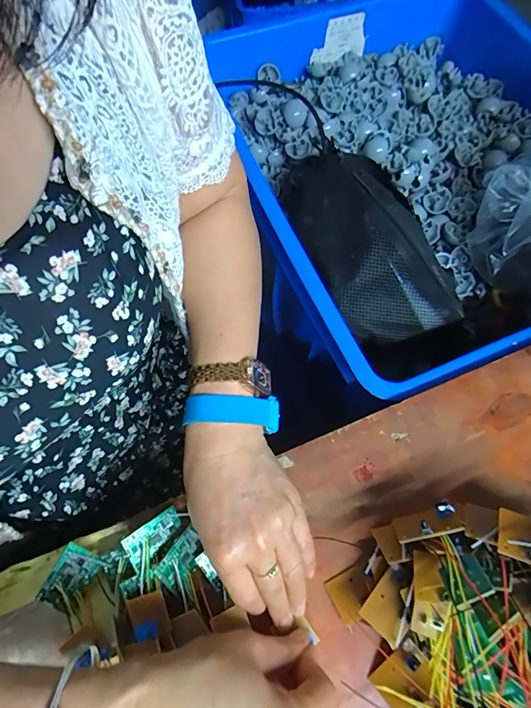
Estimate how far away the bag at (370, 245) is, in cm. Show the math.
Opposite edges: (315, 156), (418, 335)
True size ≈ 24.2 cm
Size in the image = √((418 - 315)² + (335 - 156)²) = 207 px
Focal length ≈ 400 px
Depth = focal length × true size / size in the image = 400 × 24.2 / 207 = 46.8 cm
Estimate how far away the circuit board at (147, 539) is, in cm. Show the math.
Opposite edges: (126, 556), (180, 516)
True size ≈ 5.0 cm
Size in the image = √((180 - 126)² + (556 - 516)²) = 67 px
Depth = focal length × true size / size in the image = 400 × 5.0 / 67 = 29.9 cm
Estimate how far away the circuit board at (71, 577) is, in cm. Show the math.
Opposite edges: (89, 550), (56, 606)
True size ≈ 4.8 cm
Size in the image = √((89 - 56)² + (606 - 550)²) = 65 px
Depth = focal length × true size / size in the image = 400 × 4.8 / 65 = 29.5 cm
